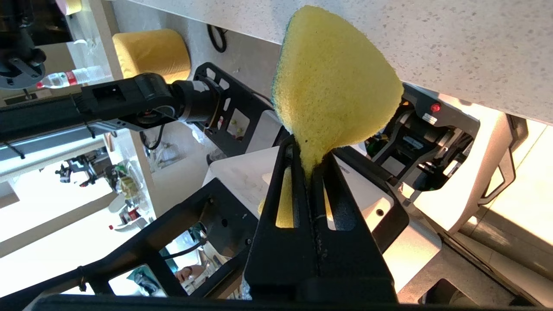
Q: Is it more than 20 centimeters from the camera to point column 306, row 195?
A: no
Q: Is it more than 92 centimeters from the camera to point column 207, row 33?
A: yes
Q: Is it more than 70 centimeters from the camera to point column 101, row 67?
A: yes
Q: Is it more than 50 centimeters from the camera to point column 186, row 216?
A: no
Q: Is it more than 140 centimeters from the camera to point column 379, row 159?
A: no
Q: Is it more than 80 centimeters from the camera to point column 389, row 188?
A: no
